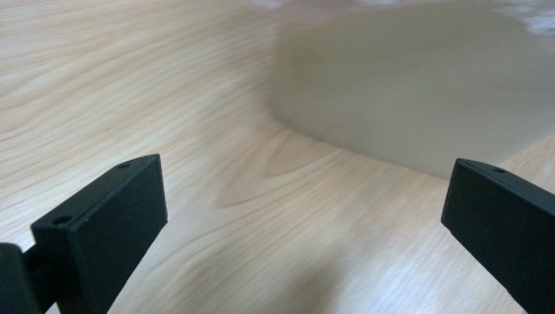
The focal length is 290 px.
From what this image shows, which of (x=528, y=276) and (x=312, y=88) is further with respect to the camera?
(x=312, y=88)

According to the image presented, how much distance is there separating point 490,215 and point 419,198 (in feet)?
0.272

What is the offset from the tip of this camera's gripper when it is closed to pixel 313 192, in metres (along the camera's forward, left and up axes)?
(0.032, -0.009, -0.011)

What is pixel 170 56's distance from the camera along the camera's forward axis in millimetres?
183

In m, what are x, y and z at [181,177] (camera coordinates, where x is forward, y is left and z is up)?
(0.138, 0.047, -0.010)

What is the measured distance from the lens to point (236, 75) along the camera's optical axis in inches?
7.23

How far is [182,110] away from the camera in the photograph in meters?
0.161

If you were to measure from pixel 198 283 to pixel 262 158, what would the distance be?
0.220 ft

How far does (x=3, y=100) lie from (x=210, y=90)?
0.105m

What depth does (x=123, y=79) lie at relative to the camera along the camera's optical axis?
167 millimetres

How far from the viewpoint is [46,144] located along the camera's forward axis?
0.137 metres

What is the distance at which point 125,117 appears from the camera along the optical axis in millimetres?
152

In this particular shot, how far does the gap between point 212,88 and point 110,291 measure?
132mm

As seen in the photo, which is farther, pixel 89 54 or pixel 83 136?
pixel 89 54

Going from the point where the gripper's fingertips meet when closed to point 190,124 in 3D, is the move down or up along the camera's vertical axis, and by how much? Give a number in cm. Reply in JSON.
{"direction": "up", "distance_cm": 2.5}

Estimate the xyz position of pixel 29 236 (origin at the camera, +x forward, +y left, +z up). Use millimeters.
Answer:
(114, 100, -32)

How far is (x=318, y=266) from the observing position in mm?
126

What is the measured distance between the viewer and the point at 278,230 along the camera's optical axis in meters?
0.132

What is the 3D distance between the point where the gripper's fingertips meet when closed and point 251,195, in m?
0.036

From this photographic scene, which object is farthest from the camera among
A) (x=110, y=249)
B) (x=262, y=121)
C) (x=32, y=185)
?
(x=262, y=121)

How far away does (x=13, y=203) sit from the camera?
12.0cm

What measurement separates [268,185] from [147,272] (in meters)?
0.065

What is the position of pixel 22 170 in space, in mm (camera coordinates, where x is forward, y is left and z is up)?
(128, 116, -6)

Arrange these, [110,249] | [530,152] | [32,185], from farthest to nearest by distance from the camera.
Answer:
[530,152]
[32,185]
[110,249]

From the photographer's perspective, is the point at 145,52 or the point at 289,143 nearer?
the point at 289,143

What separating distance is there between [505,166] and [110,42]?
0.865 feet

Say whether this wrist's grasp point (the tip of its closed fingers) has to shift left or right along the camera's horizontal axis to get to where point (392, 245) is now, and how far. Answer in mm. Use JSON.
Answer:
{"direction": "right", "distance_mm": 46}
